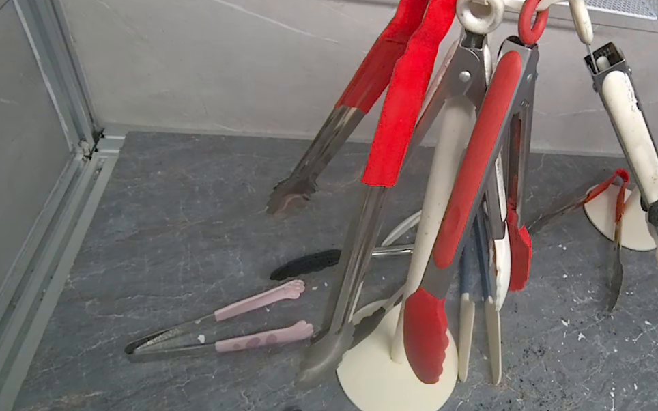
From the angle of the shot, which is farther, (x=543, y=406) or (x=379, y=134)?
(x=543, y=406)

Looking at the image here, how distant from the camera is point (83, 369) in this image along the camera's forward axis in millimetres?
511

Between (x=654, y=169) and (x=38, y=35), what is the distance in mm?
717

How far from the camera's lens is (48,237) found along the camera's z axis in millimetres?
670

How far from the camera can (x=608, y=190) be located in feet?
2.331

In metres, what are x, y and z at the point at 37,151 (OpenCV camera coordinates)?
(-0.365, -0.067, 0.695)

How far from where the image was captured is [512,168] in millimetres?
295

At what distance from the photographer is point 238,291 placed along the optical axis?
1.880 feet

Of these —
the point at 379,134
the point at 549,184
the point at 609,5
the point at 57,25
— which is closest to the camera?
the point at 379,134

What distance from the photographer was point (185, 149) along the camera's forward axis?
73.7cm

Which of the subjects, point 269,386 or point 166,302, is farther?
point 166,302

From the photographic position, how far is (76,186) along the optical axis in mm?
715

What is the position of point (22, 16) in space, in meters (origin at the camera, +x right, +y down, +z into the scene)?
(-0.356, -0.215, 0.649)

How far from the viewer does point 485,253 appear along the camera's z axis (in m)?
0.345

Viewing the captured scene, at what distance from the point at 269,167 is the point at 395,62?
0.476 metres

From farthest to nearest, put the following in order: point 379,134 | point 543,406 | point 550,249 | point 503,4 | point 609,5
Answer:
point 550,249 > point 609,5 > point 543,406 > point 379,134 > point 503,4

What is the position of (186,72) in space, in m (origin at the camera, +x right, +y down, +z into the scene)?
(-0.196, -0.183, 0.730)

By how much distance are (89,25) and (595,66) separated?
2.186 feet

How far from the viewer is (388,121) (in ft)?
0.851

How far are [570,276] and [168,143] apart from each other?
61.5cm

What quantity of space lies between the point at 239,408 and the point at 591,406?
1.250 ft

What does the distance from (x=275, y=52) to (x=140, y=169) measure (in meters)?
0.241
